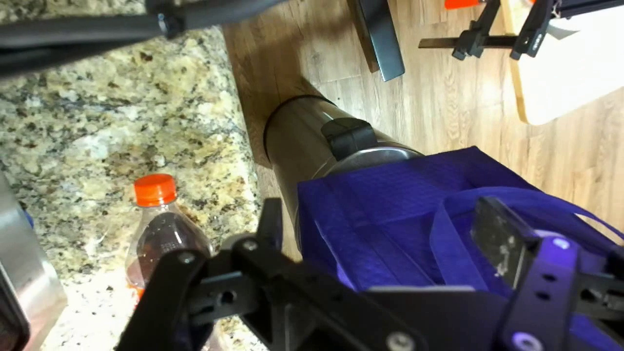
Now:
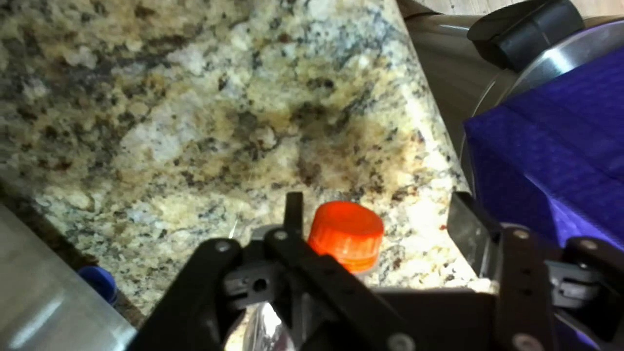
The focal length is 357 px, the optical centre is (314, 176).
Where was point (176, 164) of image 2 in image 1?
[103, 161]
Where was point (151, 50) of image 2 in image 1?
[110, 102]
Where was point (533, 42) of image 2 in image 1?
[349, 146]
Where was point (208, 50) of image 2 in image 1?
[141, 111]
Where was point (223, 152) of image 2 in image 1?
[133, 162]
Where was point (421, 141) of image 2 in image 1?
[241, 183]
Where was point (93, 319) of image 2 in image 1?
[26, 235]
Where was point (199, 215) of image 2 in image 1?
[106, 194]
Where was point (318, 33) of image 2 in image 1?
[199, 119]
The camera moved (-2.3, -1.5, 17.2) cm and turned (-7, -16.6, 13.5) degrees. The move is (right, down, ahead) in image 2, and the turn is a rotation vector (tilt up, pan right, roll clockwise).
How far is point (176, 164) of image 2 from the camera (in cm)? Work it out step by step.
Match in image 1: (103, 161)
Lens distortion: small
Corrected for the turn = (103, 161) rotated by (7, 16.6, -13.5) degrees = (221, 154)
Disparity in x = 221 - 176 = 45 px
Pixels from centre = 221 - 314 = -93 px
Depth = (focal length × move right - pixels from centre × move ahead) / disparity = (357 × (-2.3) - (-93) × 17.2) / 45 = (-821.1 - (-1599.6)) / 45 = 778.5 / 45 = 17.3 cm
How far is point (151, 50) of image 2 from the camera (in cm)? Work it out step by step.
Match in image 1: (110, 102)
Lens distortion: small
Corrected for the turn = (110, 102) rotated by (7, 16.6, -13.5) degrees = (212, 101)
Disparity in x = 212 - 151 = 61 px
Pixels from centre = 212 - 314 = -102 px
Depth = (focal length × move right - pixels from centre × move ahead) / disparity = (357 × (-2.3) - (-102) × 17.2) / 61 = (-821.1 - (-1754.4)) / 61 = 933.3 / 61 = 15.3 cm
